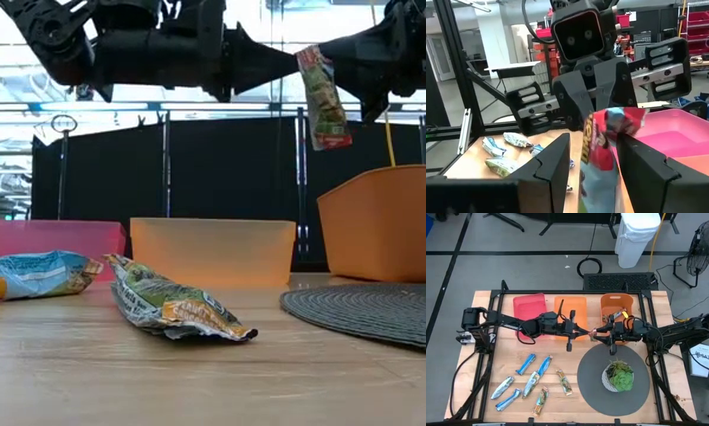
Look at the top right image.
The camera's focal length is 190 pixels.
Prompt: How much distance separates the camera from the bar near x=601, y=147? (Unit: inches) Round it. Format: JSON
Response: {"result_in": 4}

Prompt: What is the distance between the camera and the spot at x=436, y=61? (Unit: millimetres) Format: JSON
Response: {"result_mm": 4483}

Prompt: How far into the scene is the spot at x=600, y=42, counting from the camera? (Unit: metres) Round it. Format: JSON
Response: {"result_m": 0.20}

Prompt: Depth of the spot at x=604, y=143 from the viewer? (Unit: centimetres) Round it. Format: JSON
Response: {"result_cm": 10}

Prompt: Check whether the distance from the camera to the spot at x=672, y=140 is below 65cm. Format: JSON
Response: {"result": true}

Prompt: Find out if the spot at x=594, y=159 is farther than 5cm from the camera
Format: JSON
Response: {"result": true}

